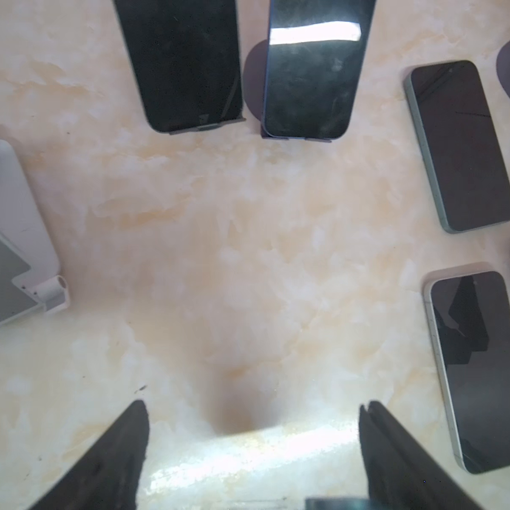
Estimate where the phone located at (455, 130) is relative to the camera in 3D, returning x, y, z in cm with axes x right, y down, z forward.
(18.4, -10.6, 25.9)
